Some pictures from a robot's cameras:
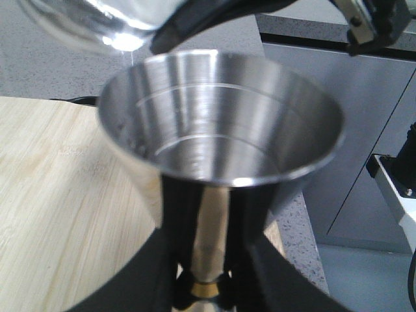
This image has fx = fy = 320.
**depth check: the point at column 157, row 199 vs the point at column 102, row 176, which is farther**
the point at column 102, row 176

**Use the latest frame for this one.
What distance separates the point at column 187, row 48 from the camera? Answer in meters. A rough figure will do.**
approximately 0.50 meters

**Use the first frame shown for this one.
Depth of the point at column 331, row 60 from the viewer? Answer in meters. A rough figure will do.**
approximately 0.75 meters

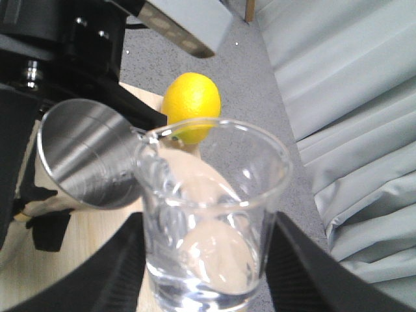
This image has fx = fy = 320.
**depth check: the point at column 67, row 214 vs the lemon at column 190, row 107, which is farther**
the lemon at column 190, row 107

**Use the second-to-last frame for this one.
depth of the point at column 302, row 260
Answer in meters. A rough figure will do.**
approximately 0.22 meters

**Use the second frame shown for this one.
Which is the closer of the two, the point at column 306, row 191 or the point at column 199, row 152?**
the point at column 199, row 152

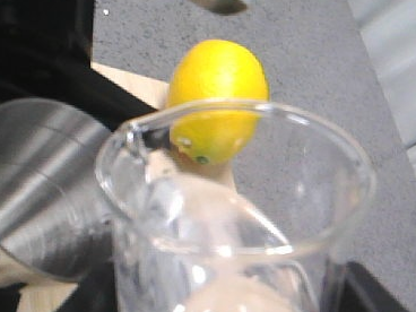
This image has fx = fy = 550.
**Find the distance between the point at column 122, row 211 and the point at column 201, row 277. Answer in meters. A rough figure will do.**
approximately 0.02 meters

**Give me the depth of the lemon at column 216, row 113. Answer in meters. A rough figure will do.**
approximately 0.14 meters

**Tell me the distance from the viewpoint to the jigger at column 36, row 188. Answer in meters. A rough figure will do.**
approximately 0.15 meters

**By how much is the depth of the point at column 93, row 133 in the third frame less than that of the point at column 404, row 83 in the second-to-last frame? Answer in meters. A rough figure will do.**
0.42 meters

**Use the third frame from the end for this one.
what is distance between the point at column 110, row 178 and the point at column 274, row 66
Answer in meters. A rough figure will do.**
approximately 0.16 meters

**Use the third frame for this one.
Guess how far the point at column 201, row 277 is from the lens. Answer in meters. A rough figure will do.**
approximately 0.09 meters

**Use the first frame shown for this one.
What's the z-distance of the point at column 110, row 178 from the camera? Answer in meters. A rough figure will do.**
approximately 0.23 meters

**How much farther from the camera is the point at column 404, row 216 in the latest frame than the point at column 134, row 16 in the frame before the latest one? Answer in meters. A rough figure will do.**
0.44 meters

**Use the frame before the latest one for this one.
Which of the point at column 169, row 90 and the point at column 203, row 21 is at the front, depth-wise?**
the point at column 203, row 21

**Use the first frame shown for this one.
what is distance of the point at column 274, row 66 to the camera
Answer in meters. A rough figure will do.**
approximately 0.11 meters

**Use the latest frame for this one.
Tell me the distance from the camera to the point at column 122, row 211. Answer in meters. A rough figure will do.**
approximately 0.10 meters

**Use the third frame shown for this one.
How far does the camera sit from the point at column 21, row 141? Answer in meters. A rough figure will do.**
approximately 0.15 meters

